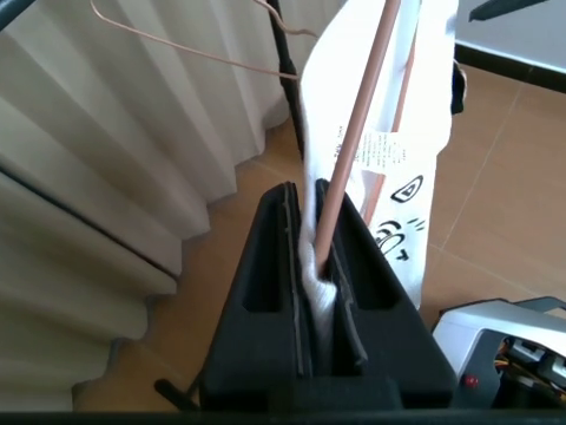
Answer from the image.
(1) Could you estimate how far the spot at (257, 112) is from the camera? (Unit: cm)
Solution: Approximately 143.4 centimeters.
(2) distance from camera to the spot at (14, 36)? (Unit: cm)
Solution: Approximately 63.8 centimeters.
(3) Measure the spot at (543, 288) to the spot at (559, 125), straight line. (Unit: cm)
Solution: Approximately 65.7 centimeters.
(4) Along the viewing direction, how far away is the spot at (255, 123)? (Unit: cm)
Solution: Approximately 144.7 centimeters.
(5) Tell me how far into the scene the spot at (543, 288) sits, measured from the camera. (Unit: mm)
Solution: Approximately 1239 millimeters.
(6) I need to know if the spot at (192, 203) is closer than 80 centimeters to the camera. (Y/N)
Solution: N.
